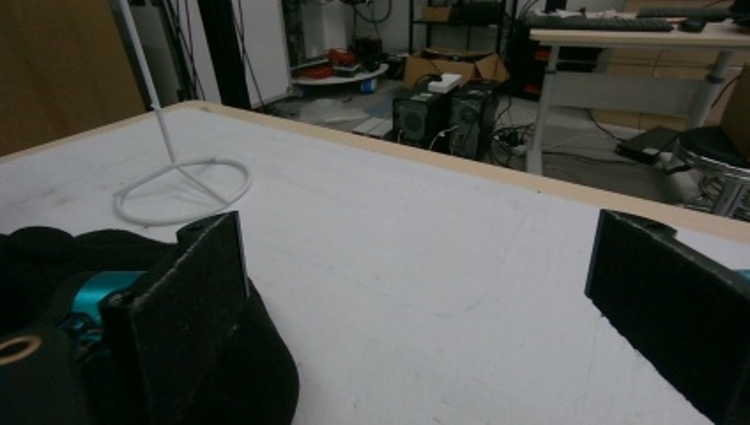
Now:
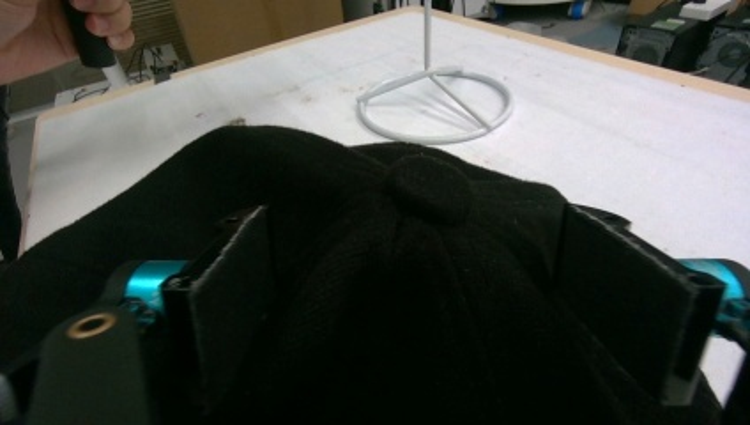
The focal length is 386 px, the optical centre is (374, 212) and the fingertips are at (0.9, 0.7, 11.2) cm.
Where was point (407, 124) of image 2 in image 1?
[160, 210]
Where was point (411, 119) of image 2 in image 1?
[164, 205]
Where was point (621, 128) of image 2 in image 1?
[325, 188]
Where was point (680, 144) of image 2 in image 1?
[360, 193]
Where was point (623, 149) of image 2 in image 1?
[321, 202]
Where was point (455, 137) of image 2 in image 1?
[199, 214]
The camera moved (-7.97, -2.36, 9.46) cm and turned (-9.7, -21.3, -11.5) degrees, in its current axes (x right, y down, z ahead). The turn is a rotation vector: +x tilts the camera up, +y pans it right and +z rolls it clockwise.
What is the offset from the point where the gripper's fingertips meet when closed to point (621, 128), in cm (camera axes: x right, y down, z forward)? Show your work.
Match in image 1: (325, 188)
Lens distortion: small
With the camera's turn undone = (325, 188) rotated by (9.7, 21.3, 11.5) degrees = (484, 124)
Parallax in x = 484 - 621 = -137 px
Pixels from centre = 484 - 374 = 110 px
Depth = (focal length × move right - pixels from centre × move ahead) / parallax = (386 × (-7.97) - 110 × 9.46) / (-137) = (-3076.42 - 1040.6) / (-137) = -4117.02 / (-137) = 30.1 cm
Right of the camera ≈ 19.5 cm
Down from the camera ≈ -6.6 cm
Offset = (right, down, depth) - fingertips = (19.5, -6.6, 30.1) - (0.9, 0.7, 11.2) = (18.6, -7.3, 18.9) cm
If I closed now, would that point be between the fingertips? no
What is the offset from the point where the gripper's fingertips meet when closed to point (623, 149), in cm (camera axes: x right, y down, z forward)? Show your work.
Match in image 1: (321, 202)
Lens distortion: small
With the camera's turn undone = (321, 202) rotated by (9.7, 21.3, 11.5) degrees = (476, 139)
Parallax in x = 476 - 623 = -147 px
Pixels from centre = 476 - 374 = 102 px
Depth = (focal length × move right - pixels from centre × move ahead) / parallax = (386 × (-7.97) - 102 × 9.46) / (-147) = (-3076.42 - 964.92) / (-147) = -4041.34 / (-147) = 27.5 cm
Right of the camera ≈ 17.9 cm
Down from the camera ≈ -4.5 cm
Offset = (right, down, depth) - fingertips = (17.9, -4.5, 27.5) - (0.9, 0.7, 11.2) = (17.0, -5.2, 16.3) cm
If I closed now, would that point be between the fingertips? no
